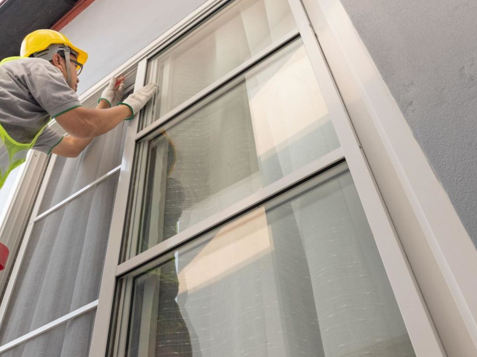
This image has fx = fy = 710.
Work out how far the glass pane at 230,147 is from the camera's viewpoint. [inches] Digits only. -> 79.7
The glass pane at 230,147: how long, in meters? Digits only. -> 0.712
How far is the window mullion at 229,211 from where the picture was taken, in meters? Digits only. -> 1.786
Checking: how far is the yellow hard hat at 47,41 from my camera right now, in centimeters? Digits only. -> 277.3
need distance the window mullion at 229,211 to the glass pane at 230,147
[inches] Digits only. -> 11.5
